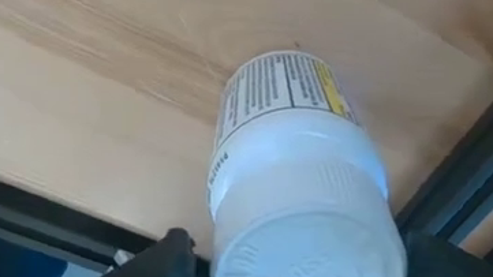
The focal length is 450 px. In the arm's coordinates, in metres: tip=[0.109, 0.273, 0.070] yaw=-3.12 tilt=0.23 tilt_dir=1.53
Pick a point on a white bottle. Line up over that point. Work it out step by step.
White bottle: pixel (299, 212)
Going straight down, the gripper lands at: (308, 247)
Gap right in the image ≈ -0.004 m
Gap up in the image ≈ 0.023 m
Image right, in the arm's axes = (cos(yaw), sin(yaw)) = (cos(-3.12), sin(-3.12)) = (-1.000, -0.022)
Image up, in the arm's axes = (-sin(yaw), cos(yaw)) = (0.022, -1.000)
Move = gap right × image right + gap up × image up = -0.004 × (-1.000, -0.022) + 0.023 × (0.022, -1.000) = (0.005, -0.023) m
Target = tip + move = (0.109, 0.273) + (0.005, -0.023) = (0.114, 0.250) m
Distance to move = √(0.005² + (-0.023)²) = 0.024 m
Lined up already (within 0.02 m)? 0.024 ≥ 0.02, so no
